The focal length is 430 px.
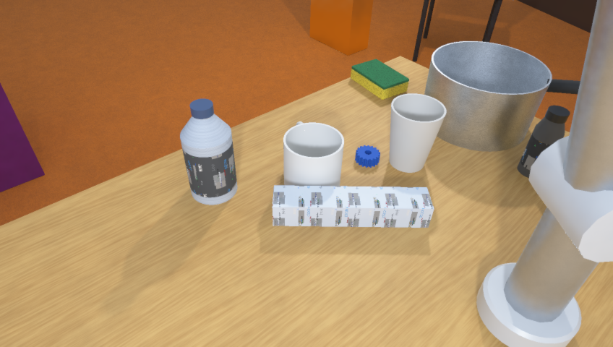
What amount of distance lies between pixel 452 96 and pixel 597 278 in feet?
1.103

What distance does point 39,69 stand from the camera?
8.199ft

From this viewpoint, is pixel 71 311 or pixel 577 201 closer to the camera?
pixel 577 201

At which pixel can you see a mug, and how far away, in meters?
(312, 146), 0.690 meters

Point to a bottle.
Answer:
(543, 136)

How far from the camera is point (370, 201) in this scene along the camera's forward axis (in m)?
0.596

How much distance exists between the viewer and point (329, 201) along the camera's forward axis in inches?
23.38

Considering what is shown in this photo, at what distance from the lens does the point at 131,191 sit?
0.657 meters

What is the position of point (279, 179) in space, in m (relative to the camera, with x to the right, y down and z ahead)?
(-0.043, 0.010, 0.685)

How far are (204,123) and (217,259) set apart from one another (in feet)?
0.583

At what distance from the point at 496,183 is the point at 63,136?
195.8cm

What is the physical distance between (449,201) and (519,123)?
0.198m

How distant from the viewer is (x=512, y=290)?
0.474 m

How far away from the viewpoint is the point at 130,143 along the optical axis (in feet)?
6.522

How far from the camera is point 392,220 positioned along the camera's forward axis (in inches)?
23.72

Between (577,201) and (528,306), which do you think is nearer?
(577,201)

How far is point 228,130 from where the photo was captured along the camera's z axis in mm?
594

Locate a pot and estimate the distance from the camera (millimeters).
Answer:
(486, 110), 701 millimeters

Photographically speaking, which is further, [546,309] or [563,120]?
[563,120]

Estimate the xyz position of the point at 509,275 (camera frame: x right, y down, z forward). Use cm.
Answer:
(24.0, 12.1, 51.2)

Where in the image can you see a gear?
(367,156)
